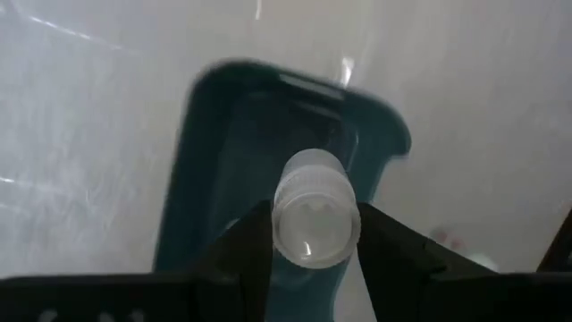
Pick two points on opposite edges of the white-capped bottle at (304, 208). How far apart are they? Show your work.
Real size ~ 2.9 cm
Edges: (273, 208), (357, 208)
Size in the image = 357 - 273 = 84 px
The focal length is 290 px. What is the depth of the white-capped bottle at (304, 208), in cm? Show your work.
Distance from the camera = focal length * real size / size in the image = 290 * 2.9 / 84 = 10.0 cm
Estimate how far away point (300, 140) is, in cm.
26.5
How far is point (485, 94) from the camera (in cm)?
25.2
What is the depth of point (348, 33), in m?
0.244
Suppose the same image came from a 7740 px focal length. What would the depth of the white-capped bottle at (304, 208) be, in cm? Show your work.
Distance from the camera = focal length * real size / size in the image = 7740 * 2.9 / 84 = 267.2 cm
